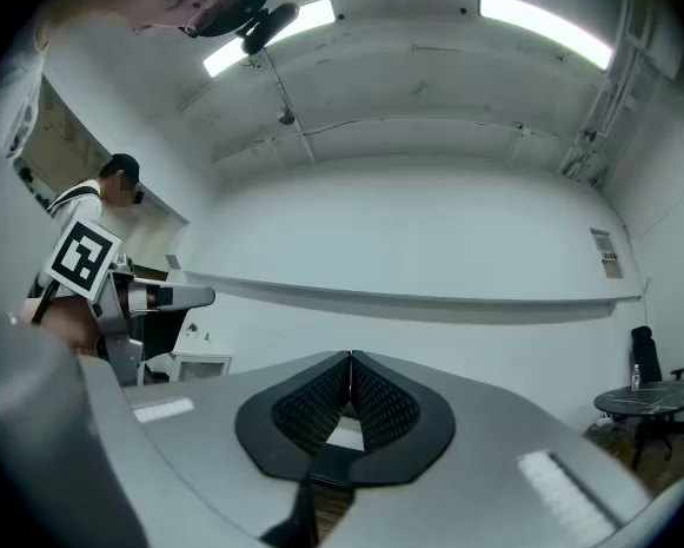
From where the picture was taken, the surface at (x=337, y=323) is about 1.37 meters away.
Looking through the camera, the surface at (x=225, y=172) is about 2.34 meters away.
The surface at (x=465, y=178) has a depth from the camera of 1.38 meters.
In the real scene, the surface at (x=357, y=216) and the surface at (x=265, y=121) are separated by 1.72 meters, point to point.
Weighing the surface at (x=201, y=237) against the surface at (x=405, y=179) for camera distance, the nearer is the surface at (x=405, y=179).
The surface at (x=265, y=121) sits 1.67 meters from the camera.
